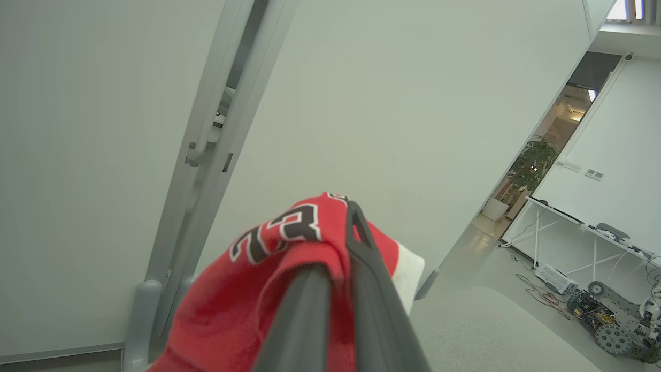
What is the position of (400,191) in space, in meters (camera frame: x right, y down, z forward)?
(0.192, 0.017, 0.714)

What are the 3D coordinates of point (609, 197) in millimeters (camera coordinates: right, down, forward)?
(2786, 112, 2476)

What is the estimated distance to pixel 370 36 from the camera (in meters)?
0.454

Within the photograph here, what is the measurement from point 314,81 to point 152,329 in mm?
552

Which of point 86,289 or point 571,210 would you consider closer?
point 86,289

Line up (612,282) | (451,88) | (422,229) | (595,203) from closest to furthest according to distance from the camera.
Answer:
(451,88) → (422,229) → (612,282) → (595,203)

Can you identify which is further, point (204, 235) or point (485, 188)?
point (485, 188)

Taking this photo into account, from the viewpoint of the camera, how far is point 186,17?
0.320 m

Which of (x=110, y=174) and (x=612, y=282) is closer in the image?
(x=110, y=174)

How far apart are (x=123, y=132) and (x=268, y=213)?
0.268m

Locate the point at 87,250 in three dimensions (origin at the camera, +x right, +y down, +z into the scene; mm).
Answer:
(-365, 97, 382)

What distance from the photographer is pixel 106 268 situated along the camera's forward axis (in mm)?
408

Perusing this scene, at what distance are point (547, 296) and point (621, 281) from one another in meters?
0.684

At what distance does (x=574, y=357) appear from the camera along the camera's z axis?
0.603m

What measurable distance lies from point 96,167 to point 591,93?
4.182 m

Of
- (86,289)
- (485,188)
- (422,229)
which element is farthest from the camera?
(485,188)

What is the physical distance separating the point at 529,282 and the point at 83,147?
327.6cm

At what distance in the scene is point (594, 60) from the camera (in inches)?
109.33

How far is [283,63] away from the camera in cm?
40.6

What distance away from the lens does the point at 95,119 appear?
32.0cm

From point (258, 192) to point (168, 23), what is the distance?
0.284 metres

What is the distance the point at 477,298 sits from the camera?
0.691m

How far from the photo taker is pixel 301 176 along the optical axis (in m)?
0.523
